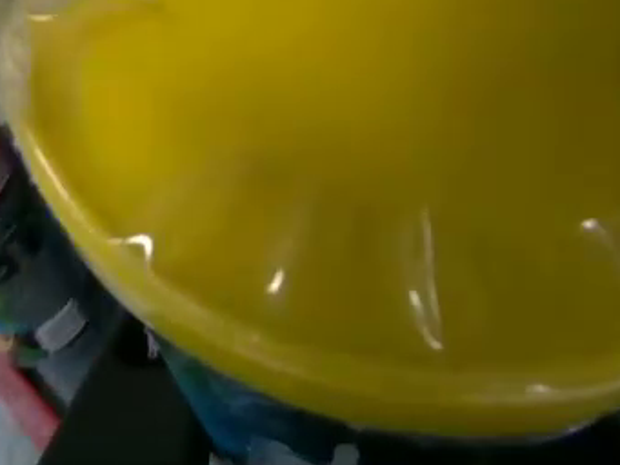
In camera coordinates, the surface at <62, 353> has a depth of 33.1 cm.
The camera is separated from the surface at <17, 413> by 33.6 cm.
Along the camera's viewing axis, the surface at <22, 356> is 32.1 cm out.
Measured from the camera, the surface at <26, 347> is 31.3 cm away.
